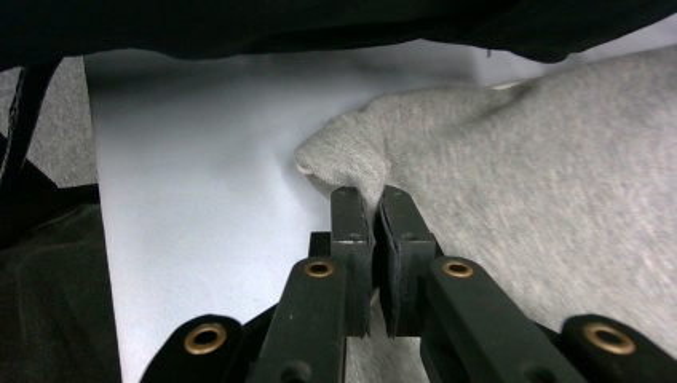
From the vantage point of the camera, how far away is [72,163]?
0.714 meters

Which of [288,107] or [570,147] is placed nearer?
[570,147]

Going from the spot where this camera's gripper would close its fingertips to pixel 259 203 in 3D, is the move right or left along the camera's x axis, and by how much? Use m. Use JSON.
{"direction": "left", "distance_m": 0.035}

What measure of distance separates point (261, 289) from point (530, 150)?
9.0 centimetres

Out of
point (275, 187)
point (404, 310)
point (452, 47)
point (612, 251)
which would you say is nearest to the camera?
point (404, 310)

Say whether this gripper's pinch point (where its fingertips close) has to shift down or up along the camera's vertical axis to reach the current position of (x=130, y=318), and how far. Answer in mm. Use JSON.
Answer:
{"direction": "down", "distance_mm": 31}

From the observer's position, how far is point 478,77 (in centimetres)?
14.1

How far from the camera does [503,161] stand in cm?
10.0

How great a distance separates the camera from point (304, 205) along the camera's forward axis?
0.375 ft

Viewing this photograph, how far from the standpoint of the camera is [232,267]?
10.8cm

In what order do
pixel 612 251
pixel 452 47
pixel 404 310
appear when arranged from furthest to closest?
pixel 452 47, pixel 612 251, pixel 404 310

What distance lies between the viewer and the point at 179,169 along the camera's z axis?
12.0cm

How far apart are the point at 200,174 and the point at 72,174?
76.6 cm

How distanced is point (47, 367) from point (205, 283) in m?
0.144

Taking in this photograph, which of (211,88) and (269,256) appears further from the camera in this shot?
(211,88)

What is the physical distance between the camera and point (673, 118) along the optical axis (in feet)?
0.330

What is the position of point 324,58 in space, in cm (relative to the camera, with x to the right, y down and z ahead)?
(-0.5, -5.4, 14.1)

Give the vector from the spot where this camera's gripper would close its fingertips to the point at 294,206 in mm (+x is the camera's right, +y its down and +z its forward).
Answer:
(-23, -1, 4)

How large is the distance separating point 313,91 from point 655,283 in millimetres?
120

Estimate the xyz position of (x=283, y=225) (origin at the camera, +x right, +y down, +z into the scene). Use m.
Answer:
(-0.018, 0.011, 0.114)

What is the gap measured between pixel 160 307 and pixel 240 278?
2.4 cm

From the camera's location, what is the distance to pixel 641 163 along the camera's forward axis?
0.099m

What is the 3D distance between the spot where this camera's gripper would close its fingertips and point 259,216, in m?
0.035

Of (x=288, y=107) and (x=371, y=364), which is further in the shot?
(x=288, y=107)

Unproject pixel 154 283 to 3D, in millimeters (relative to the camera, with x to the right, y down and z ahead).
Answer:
(-56, 28, 105)

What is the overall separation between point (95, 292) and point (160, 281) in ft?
0.416

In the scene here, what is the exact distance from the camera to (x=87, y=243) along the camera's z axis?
21.2 cm
